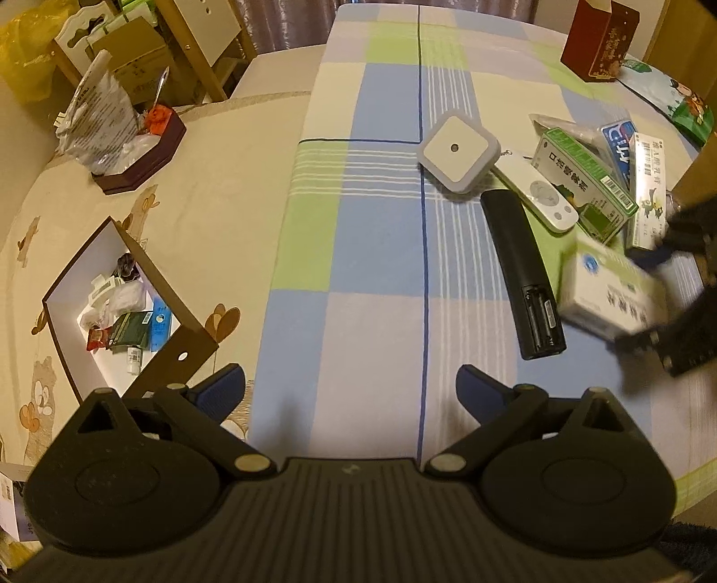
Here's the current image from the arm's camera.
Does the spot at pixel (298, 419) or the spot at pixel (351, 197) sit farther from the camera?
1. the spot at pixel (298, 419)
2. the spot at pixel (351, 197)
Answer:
2. the spot at pixel (351, 197)
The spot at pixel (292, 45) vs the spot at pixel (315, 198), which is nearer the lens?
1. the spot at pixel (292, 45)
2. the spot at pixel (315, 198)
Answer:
2. the spot at pixel (315, 198)
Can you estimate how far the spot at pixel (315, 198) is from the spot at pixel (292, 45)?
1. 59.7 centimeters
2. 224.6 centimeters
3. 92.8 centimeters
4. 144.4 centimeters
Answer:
4. 144.4 centimeters
